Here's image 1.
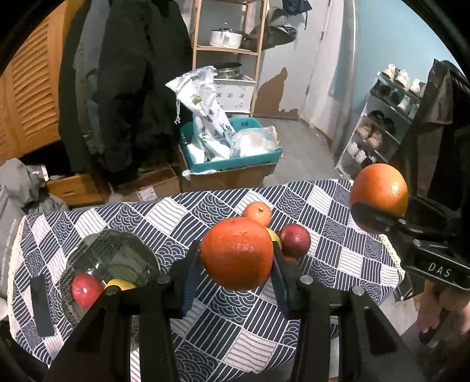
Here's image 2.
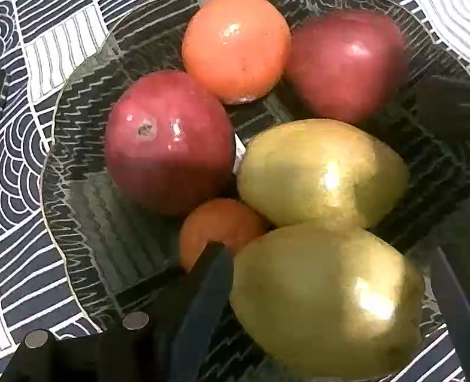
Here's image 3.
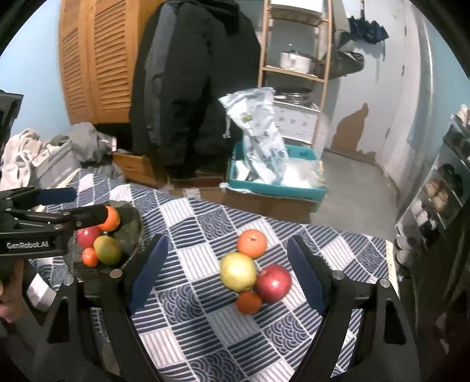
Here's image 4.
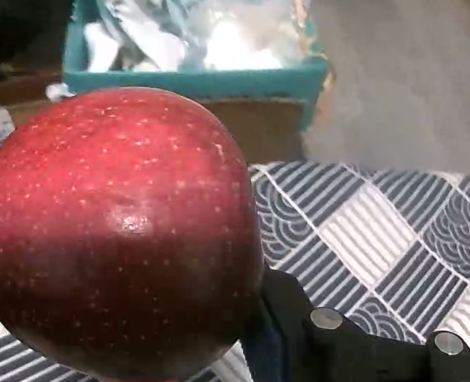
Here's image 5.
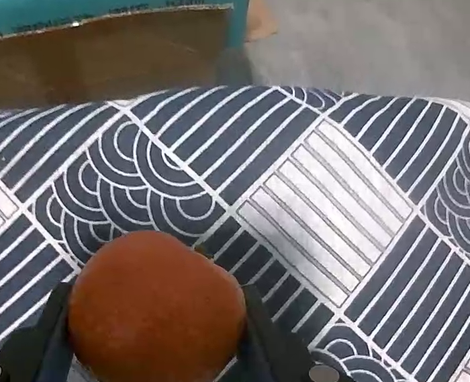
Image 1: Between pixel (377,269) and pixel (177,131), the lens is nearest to pixel (377,269).
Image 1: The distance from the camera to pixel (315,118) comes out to 166.3 cm.
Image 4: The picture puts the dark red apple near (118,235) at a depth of 8.0 cm.
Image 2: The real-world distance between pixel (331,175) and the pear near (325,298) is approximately 6.7 cm.
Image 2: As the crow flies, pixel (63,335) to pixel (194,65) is 16.8 cm.
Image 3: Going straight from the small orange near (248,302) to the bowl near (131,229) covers 33.2 cm.
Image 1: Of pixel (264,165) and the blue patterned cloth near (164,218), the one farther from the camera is pixel (264,165).
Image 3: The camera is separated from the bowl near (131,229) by 41.1 cm.
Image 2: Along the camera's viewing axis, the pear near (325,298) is 10.4 cm out.
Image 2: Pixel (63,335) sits 18.2 cm from the camera.
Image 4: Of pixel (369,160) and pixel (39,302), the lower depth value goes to pixel (39,302).
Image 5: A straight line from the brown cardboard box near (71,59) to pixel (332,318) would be 34.4 cm long.
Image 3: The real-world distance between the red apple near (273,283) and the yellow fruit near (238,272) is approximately 6.6 cm.
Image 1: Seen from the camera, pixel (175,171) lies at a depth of 78.4 cm.
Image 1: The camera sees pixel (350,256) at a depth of 38.0 cm.
